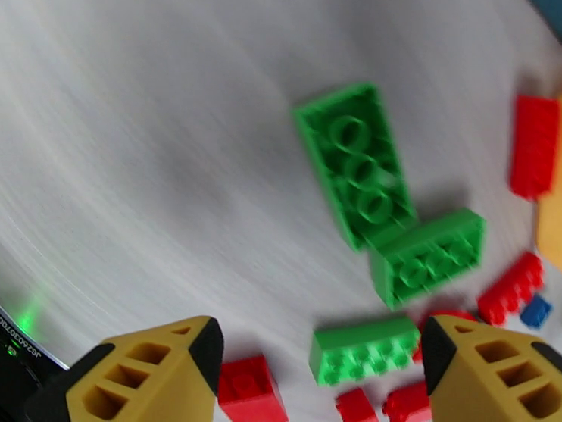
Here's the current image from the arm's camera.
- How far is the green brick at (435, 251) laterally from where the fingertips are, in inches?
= right 2.4
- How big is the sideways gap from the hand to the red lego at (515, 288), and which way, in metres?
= right 0.154
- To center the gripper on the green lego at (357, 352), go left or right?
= right
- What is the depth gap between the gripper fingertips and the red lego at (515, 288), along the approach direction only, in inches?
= 3.1
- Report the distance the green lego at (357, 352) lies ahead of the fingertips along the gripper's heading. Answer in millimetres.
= 39
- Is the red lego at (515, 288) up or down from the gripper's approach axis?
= down
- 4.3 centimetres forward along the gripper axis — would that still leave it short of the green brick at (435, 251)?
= Yes
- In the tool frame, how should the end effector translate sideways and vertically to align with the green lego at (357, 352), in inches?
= right 0.9; down 2.8
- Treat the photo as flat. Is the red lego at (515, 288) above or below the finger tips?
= Above
